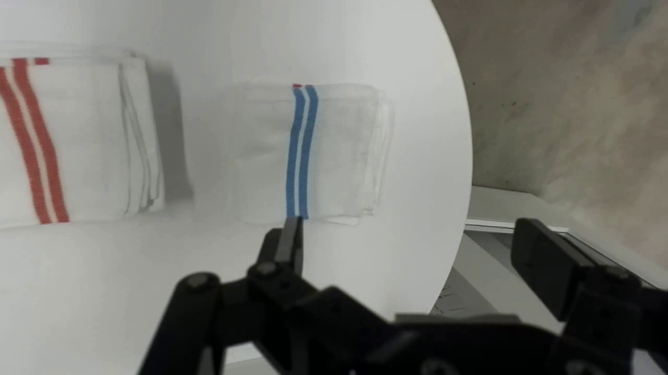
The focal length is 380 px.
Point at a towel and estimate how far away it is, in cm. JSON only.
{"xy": [309, 145], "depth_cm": 39.5}
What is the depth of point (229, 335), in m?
0.110
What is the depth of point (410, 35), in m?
0.426
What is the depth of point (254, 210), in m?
0.421
